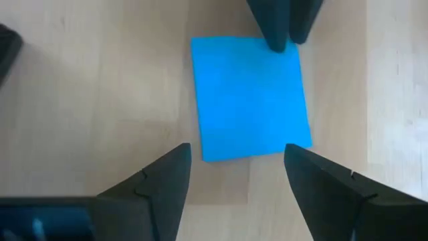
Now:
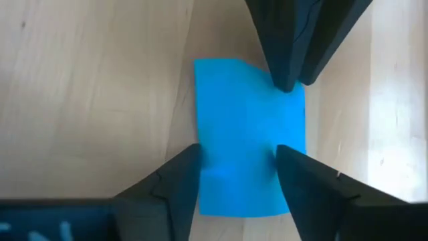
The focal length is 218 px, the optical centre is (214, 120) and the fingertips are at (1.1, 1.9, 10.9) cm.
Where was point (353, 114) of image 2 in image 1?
[349, 69]
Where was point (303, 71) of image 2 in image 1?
[292, 28]
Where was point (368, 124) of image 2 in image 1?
[366, 76]
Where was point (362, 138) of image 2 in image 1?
[359, 90]
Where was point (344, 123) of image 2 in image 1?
[341, 78]
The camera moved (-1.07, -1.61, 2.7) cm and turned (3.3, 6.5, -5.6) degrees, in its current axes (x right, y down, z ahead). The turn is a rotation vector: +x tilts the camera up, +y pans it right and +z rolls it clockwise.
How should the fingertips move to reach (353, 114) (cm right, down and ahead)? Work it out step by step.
In image 1: (349, 69)
Lens distortion: small
With the camera's turn undone = (349, 69) rotated by (-3.3, -6.5, 5.6) degrees = (319, 96)
Disparity in x = 319 - 353 = -34 px
Pixels from centre = 319 - 214 = 105 px
Depth = (focal length * move right - pixels from centre * move ahead) / disparity = (218 * (-1.07) - 105 * 2.7) / (-34) = (-233.26 - 283.5) / (-34) = -516.76 / (-34) = 15.2 cm
Right of the camera = (x - centre x) * depth / focal length = (353 - 214) * 15.2 / 218 = 9.7 cm
Down from the camera = (y - centre y) * depth / focal length = (114 - 120) * 15.2 / 218 = -0.4 cm
Offset = (right, down, depth) - fingertips = (9.7, -0.4, 15.2) - (1.1, 1.9, 10.9) = (8.6, -2.3, 4.3) cm
Between the fingers? no
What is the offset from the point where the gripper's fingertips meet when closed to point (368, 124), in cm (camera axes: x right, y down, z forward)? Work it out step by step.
In image 1: (366, 76)
Lens distortion: small
With the camera's turn undone = (366, 76) rotated by (-3.3, -6.5, 5.6) degrees = (333, 104)
Disparity in x = 333 - 368 = -35 px
Pixels from centre = 333 - 214 = 119 px
Depth = (focal length * move right - pixels from centre * move ahead) / disparity = (218 * (-1.07) - 119 * 2.7) / (-35) = (-233.26 - 321.3) / (-35) = -554.56 / (-35) = 15.8 cm
Right of the camera ≈ 11.4 cm
Down from the camera ≈ 0.3 cm
Offset = (right, down, depth) - fingertips = (11.4, 0.3, 15.8) - (1.1, 1.9, 10.9) = (10.3, -1.6, 4.9) cm
Between the fingers? no
